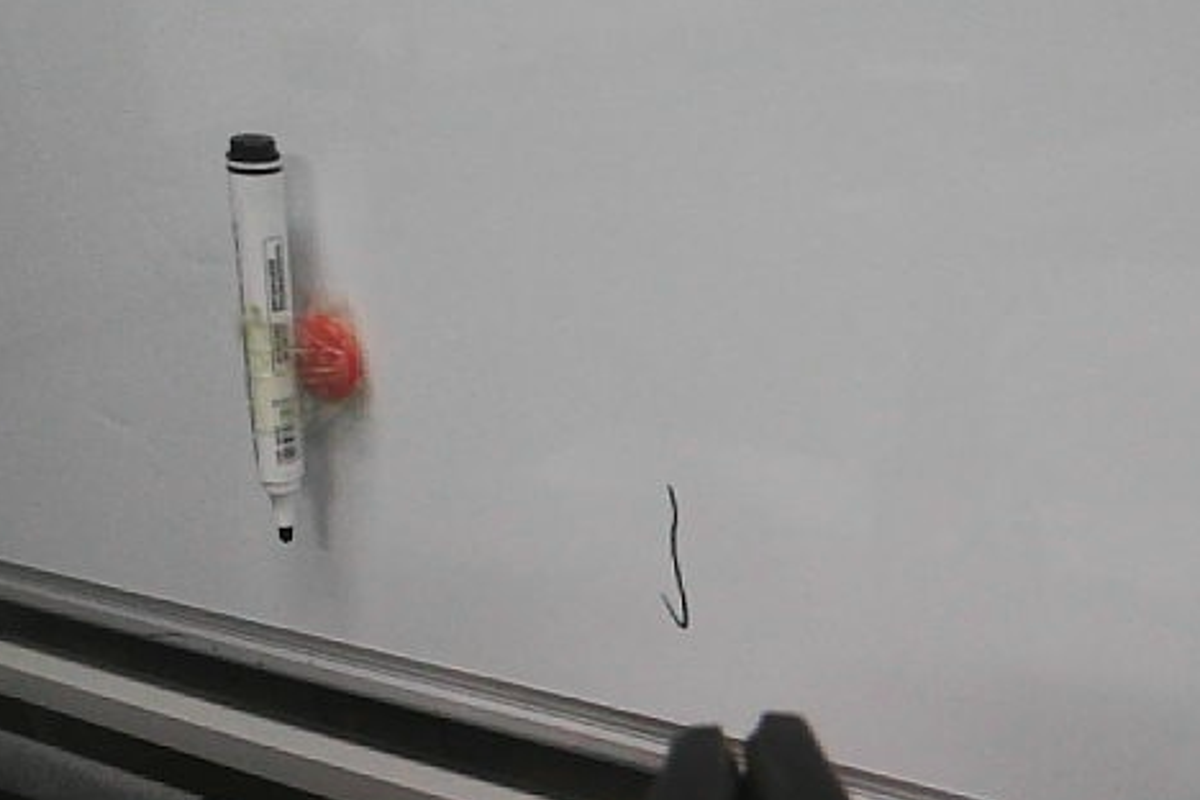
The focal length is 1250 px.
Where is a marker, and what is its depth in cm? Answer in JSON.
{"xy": [252, 160], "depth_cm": 37.0}
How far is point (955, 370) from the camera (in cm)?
31.5
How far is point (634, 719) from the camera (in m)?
0.41
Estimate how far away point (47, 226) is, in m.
0.45
